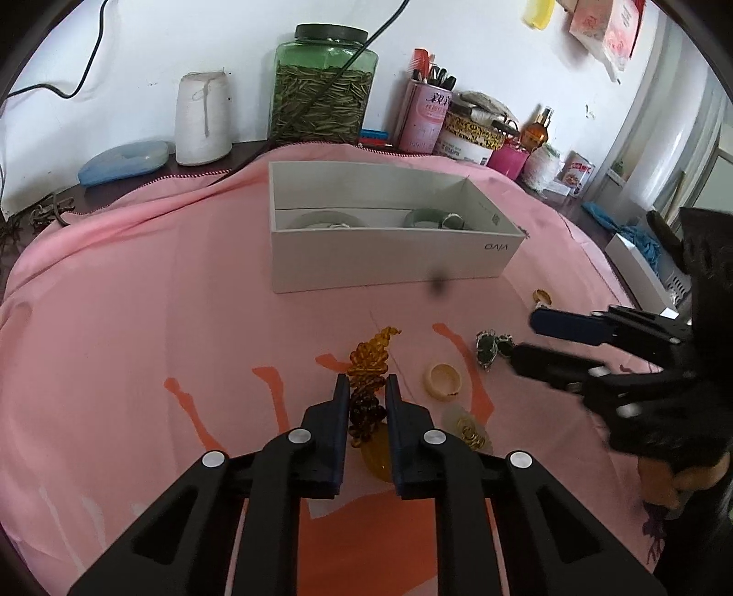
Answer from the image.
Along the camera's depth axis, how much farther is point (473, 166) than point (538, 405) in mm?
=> Roughly 198 millimetres farther from the camera.
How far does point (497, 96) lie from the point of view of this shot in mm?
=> Around 363 millimetres.
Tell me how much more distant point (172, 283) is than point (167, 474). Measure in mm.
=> It's 63 millimetres farther away.
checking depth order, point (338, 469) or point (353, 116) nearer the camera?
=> Point (338, 469) is the nearer one.
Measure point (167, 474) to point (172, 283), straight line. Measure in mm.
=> Straight line: 117 millimetres.
